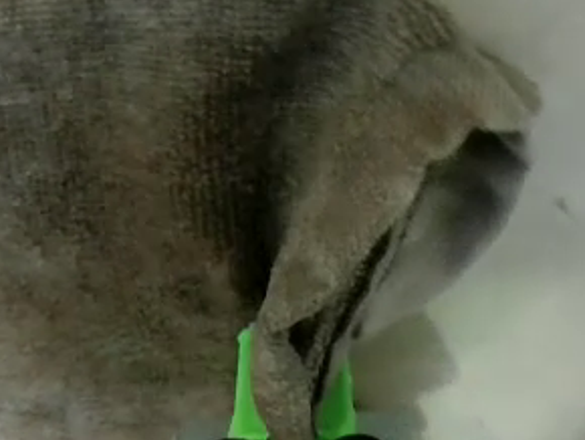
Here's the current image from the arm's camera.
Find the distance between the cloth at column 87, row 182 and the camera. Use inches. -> ~5.2in
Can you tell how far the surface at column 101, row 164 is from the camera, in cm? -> ~13.1cm
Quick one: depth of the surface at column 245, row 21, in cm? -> ~11.9cm
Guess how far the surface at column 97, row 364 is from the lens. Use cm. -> ~15.3cm
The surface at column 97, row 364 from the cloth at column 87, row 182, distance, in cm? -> ~4.4cm
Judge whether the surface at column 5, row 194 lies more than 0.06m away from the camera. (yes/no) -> Yes
